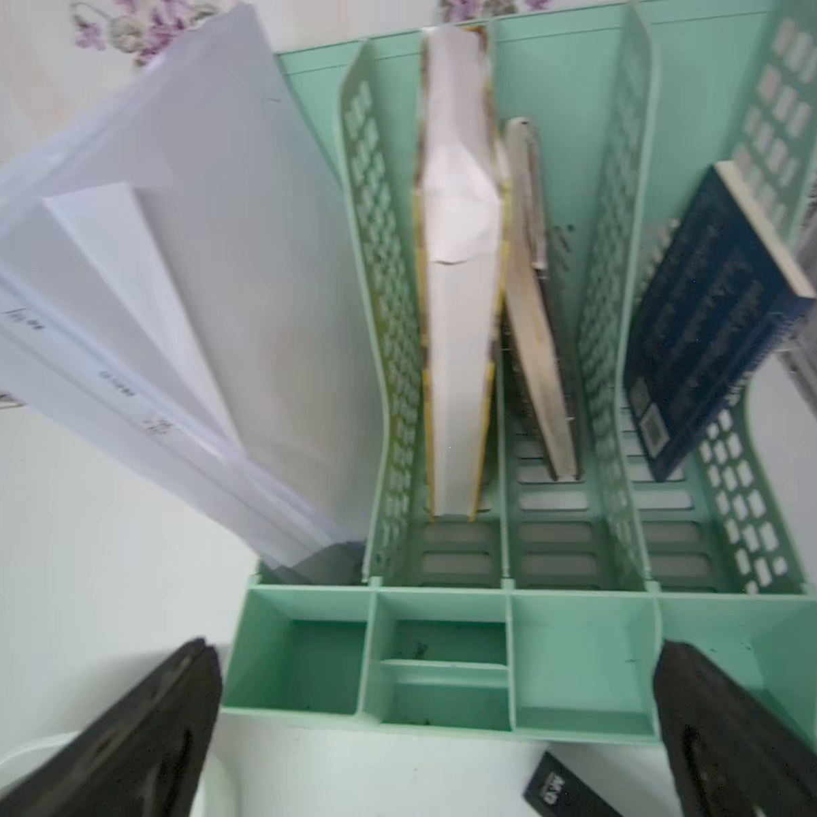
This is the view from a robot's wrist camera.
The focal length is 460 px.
fingertip-to-mint-green lattice file organiser at pixel (760, 636) distance (centimeters):
29.2
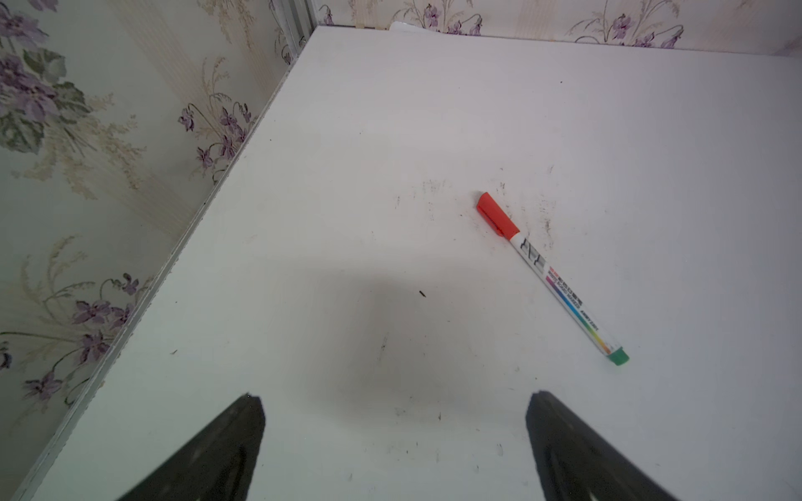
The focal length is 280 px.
fingertip-to-red-capped marker pen at pixel (551, 277) distance (centimeters):
15.6
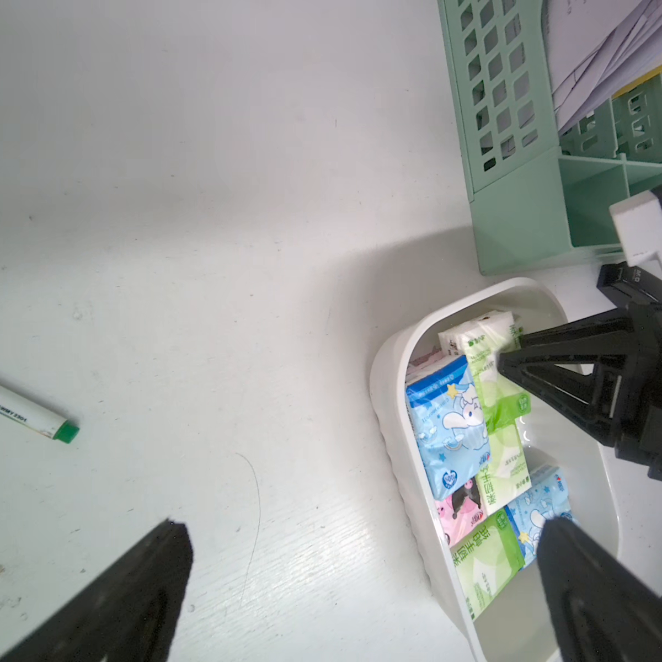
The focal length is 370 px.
fingertip-to-green-and-white packet at pixel (481, 338) distance (centimeters):
18.0
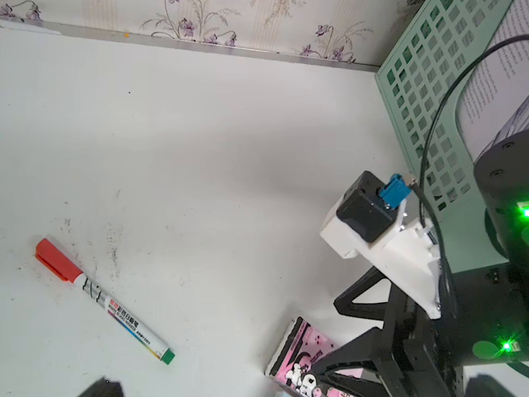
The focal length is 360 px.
fingertip-to-marker pen distance (centimeters):
25.9
